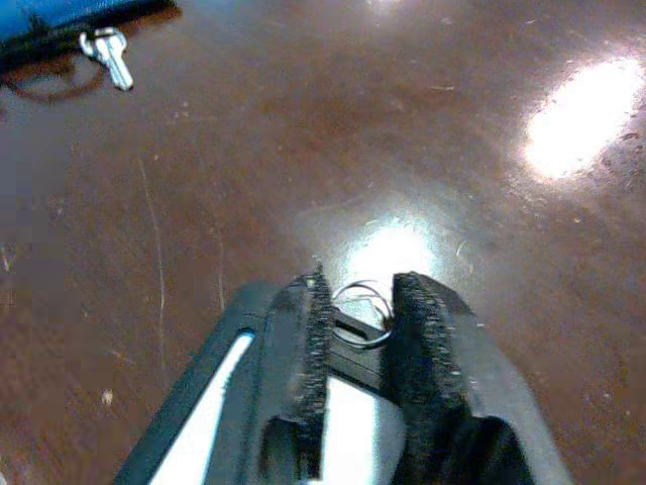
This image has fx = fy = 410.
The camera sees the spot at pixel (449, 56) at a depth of 20 centimetres.
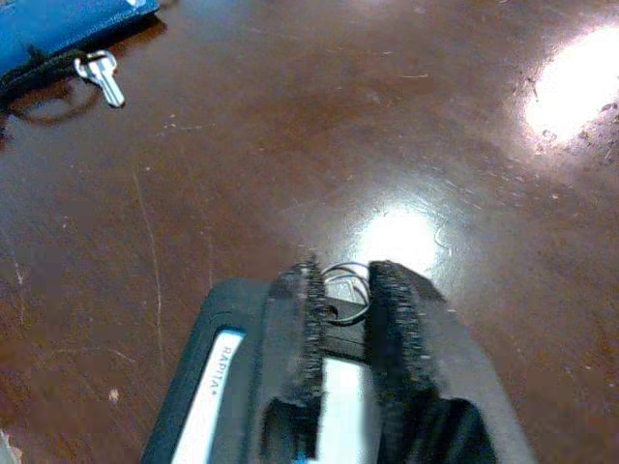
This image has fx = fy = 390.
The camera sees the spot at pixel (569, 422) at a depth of 10 centimetres.
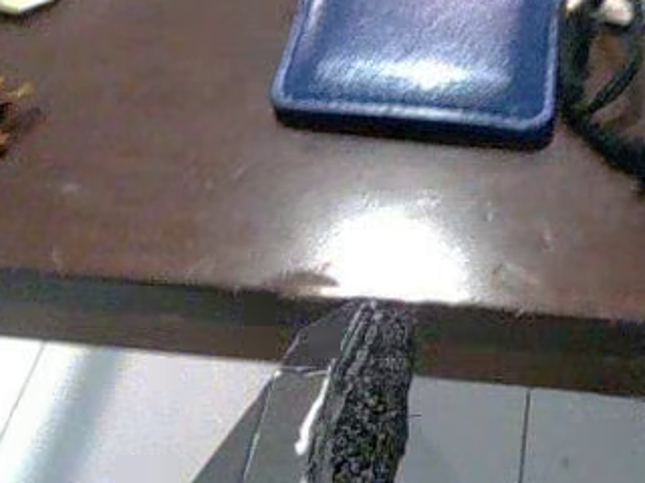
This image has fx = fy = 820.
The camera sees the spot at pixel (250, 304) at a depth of 19 centimetres.
